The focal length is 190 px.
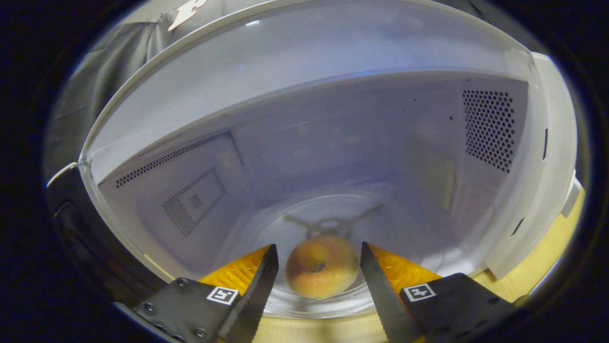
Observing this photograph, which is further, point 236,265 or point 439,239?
point 439,239

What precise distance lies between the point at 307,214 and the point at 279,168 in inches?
4.46

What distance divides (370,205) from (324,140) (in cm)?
13.9

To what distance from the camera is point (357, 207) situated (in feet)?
0.786

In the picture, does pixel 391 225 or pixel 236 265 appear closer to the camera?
pixel 236 265

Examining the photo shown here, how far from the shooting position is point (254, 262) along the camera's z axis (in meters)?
0.112

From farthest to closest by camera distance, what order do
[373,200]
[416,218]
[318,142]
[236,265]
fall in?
[318,142], [373,200], [416,218], [236,265]

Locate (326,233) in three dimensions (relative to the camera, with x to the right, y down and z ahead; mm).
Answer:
(26, 87, 209)

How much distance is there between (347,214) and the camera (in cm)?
23.1

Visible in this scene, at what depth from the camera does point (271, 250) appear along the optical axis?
0.137 metres

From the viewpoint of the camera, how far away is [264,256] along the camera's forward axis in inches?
4.85

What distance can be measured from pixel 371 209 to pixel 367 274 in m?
0.126

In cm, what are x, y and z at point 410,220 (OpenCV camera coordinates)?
(12.9, 6.8, 18.4)

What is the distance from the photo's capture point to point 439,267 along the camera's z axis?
107 millimetres

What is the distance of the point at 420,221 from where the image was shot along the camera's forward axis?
0.175m

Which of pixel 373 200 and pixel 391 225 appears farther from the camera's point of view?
pixel 373 200

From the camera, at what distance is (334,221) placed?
0.740 ft

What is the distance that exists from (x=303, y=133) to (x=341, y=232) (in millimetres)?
183

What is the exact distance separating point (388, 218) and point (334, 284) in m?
0.124

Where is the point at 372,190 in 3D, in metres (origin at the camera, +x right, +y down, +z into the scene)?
(0.106, 0.034, 0.265)

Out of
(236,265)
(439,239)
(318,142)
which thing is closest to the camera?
(236,265)

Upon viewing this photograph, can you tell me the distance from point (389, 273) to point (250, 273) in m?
0.089

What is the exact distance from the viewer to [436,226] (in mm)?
156
